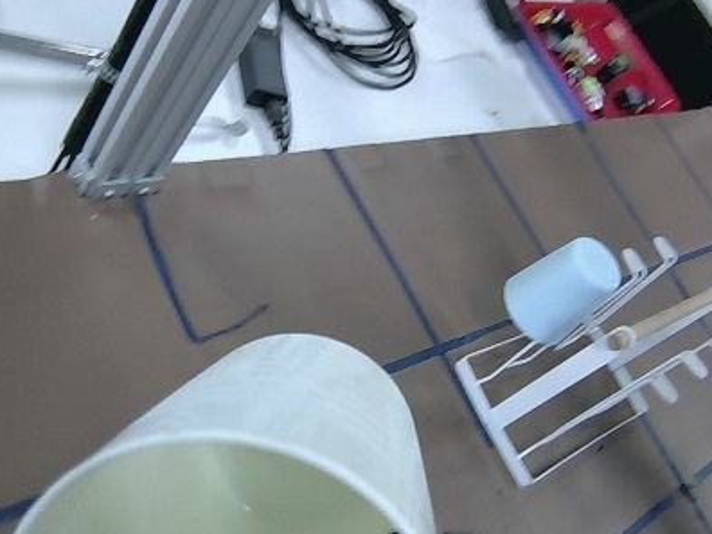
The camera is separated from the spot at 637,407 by 92 cm.
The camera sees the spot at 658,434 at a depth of 92 cm.
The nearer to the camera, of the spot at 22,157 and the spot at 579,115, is the spot at 22,157.
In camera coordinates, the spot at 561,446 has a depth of 82 cm.
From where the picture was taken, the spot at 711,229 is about 125 cm away.
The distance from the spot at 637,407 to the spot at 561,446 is 15 cm.
